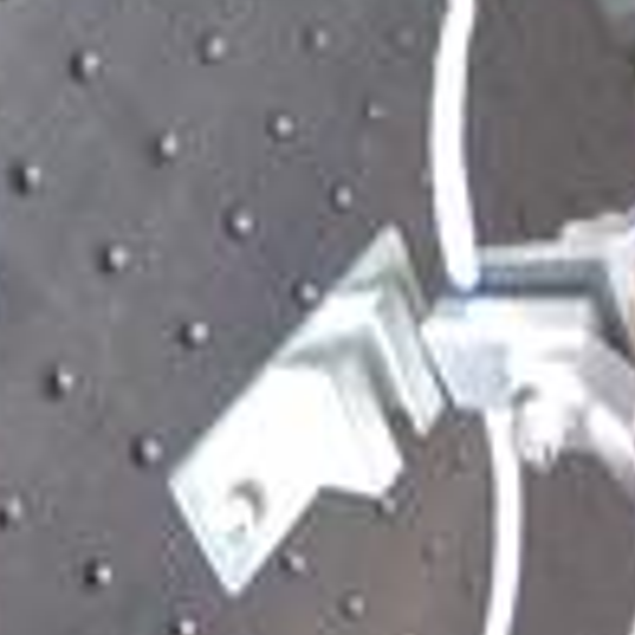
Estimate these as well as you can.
What depth would a depth sensor at the camera report for point (210, 113)? The camera is separated from point (210, 113) by 17.2 centimeters.
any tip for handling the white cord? grip it gently and don't kink it
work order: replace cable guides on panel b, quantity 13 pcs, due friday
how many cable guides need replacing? 13 pcs
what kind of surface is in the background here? a dark board with rows of holes
How far back from the lens is the point located at (307, 430)? The point located at (307, 430) has a depth from the camera of 17.6 centimeters.
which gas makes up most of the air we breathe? nitrogen
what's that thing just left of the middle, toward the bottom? it's a pale angled bracket with a slot and a screw in its lower end.
Estimate the camera's range to the black pegboard located at (68, 171). The black pegboard located at (68, 171) appears at a camera distance of 14.9 centimeters.
